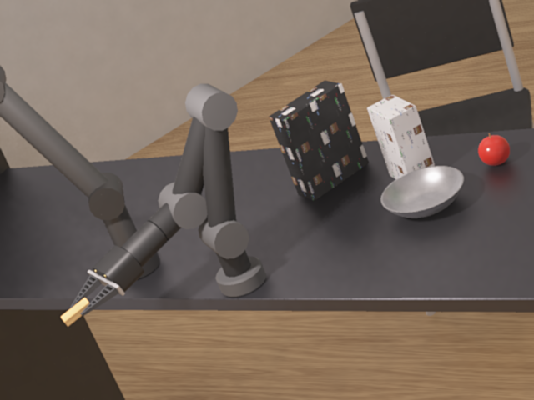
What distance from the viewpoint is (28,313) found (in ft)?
11.459

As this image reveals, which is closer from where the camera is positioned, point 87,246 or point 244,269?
point 244,269

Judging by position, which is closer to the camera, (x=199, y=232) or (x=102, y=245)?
(x=199, y=232)

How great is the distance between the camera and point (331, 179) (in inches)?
106.59

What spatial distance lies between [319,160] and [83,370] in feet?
4.271

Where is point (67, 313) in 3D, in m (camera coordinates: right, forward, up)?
(-0.365, 2.356, -0.208)

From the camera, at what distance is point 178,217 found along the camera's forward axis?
2.411 meters

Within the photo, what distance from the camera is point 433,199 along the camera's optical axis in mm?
2522

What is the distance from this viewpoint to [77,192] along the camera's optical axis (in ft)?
10.344

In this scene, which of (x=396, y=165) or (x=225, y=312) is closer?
(x=396, y=165)

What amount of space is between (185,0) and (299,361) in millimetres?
2247

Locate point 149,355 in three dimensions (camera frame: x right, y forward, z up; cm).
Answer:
(-37.3, 411.5, -49.6)

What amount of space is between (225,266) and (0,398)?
119.1 cm

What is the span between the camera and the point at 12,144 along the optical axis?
17.217ft

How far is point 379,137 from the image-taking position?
103.19 inches

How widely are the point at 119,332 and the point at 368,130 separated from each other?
4.328 ft

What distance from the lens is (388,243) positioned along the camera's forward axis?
2.445 m

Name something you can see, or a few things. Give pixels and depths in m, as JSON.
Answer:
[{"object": "block", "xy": [74, 312], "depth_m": 2.349}, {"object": "bowl", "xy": [423, 192], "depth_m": 2.557}]
